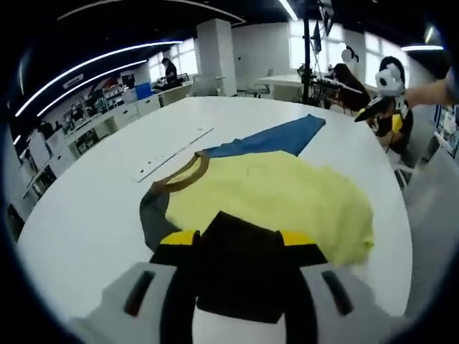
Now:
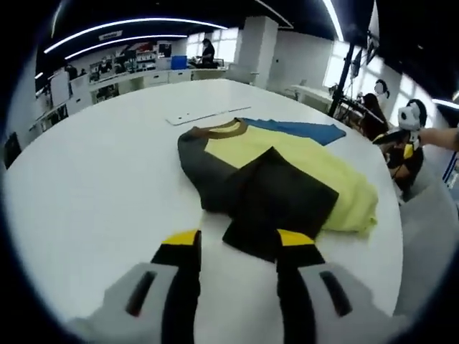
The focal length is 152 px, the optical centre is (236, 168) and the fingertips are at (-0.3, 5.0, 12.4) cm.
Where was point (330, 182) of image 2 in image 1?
[312, 214]
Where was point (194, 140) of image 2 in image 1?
[156, 200]
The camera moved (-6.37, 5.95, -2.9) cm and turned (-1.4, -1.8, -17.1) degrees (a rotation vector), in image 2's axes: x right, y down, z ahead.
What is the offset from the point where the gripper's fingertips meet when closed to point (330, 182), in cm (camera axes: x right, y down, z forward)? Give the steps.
Match in image 1: (312, 214)
Lens distortion: too large to triangulate
Depth ≈ 18.0 cm
Right of the camera ≈ 13.0 cm
Down from the camera ≈ 1.9 cm
Offset = (right, down, depth) - fingertips = (13.0, 1.9, 18.0) - (-0.3, 5.0, 12.4) = (13.3, -3.1, 5.6) cm
Would closing now pinch that exact spot? no
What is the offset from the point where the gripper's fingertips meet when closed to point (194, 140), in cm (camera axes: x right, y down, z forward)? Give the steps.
Match in image 1: (156, 200)
Lens distortion: too large to triangulate
Depth ≈ 26.4 cm
Right of the camera ≈ -7.6 cm
Down from the camera ≈ -5.0 cm
Offset = (right, down, depth) - fingertips = (-7.6, -5.0, 26.4) - (-0.3, 5.0, 12.4) = (-7.3, -10.0, 14.0) cm
Would closing now pinch that exact spot? no
